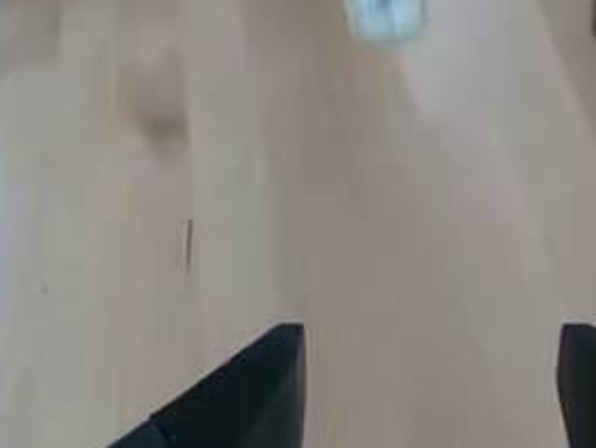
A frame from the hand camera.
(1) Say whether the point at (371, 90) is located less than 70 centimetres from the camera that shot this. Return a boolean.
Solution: true
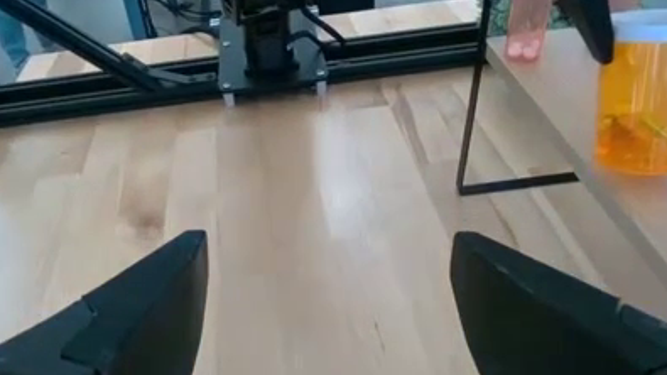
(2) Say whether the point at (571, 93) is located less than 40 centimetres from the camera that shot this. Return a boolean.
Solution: true
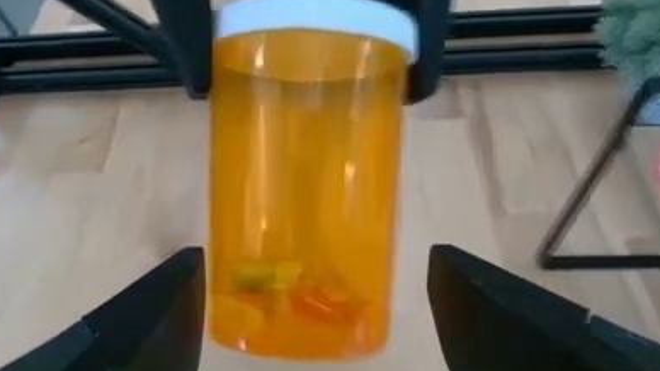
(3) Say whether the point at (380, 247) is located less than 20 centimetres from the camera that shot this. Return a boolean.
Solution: true
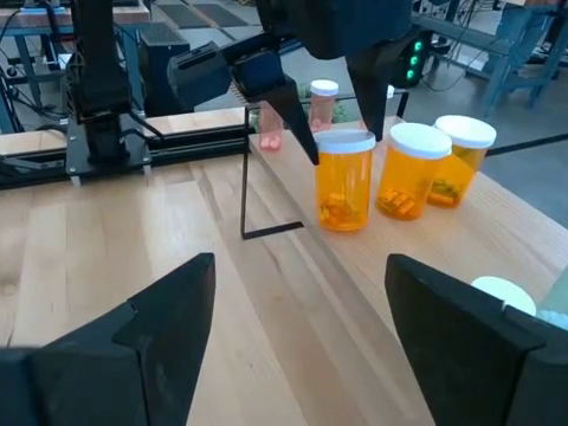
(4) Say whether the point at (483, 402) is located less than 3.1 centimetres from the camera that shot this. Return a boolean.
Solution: false
